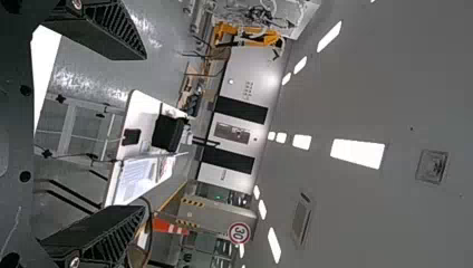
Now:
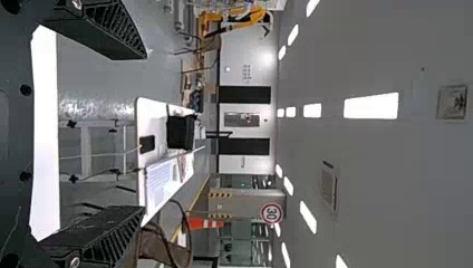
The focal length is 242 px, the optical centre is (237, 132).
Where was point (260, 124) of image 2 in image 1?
[249, 142]
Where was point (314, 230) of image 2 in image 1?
[276, 260]
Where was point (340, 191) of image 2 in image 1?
[311, 226]
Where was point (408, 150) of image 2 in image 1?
[383, 202]
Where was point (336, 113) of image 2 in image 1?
[324, 149]
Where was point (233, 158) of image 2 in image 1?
[215, 168]
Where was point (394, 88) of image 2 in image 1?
[381, 140]
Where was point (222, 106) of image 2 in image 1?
[216, 116]
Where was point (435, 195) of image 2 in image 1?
[399, 252]
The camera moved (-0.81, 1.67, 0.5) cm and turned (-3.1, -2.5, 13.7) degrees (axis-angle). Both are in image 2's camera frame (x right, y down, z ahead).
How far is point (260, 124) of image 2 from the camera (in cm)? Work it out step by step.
Match in image 1: (249, 142)
Lens distortion: small
With the camera's turn undone = (249, 142) rotated by (3.1, 2.5, -13.7) degrees = (260, 125)
Parallax in y = 125 − 124 = 1 px, too small to triangulate
Depth ≈ 906.1 cm
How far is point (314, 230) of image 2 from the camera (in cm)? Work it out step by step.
Match in image 1: (276, 260)
Lens distortion: small
With the camera's turn undone = (276, 260) rotated by (3.1, 2.5, -13.7) degrees = (313, 231)
Parallax in x = 313 − 314 = -1 px, too small to triangulate
Depth ≈ 492.4 cm
